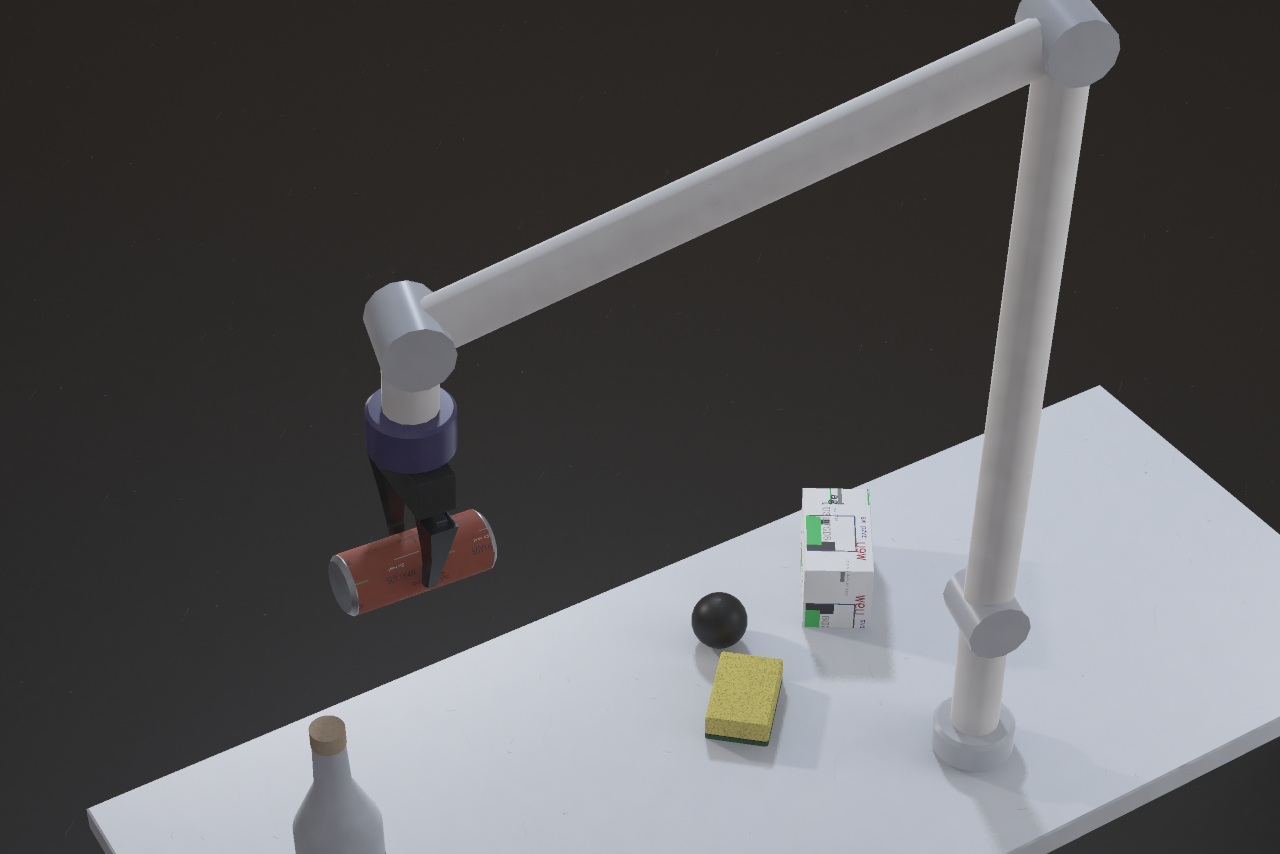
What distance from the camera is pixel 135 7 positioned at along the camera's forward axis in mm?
5077

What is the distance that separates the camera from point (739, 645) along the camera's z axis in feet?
8.72

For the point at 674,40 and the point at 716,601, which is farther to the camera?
the point at 674,40

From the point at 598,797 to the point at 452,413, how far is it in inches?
22.02

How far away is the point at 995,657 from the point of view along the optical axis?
2433 millimetres

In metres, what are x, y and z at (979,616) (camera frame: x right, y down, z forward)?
(0.309, 0.173, 2.401)

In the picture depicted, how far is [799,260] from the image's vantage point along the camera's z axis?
4.43m

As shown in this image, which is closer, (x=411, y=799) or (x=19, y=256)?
(x=411, y=799)

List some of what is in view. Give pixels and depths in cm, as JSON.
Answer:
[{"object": "box", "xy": [836, 558], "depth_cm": 264.3}, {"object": "can", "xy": [402, 565], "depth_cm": 216.4}]

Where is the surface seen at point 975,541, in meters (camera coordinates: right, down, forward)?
(0.302, 0.103, 2.372)

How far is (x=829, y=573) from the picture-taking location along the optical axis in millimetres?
2630

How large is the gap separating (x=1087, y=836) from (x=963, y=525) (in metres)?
0.81

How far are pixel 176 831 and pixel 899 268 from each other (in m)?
2.22

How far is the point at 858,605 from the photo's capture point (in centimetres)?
265.6

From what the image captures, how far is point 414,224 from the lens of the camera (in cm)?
451.3

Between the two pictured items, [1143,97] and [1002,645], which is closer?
[1002,645]

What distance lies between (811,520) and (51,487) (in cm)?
167.6

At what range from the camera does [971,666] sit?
2.46m
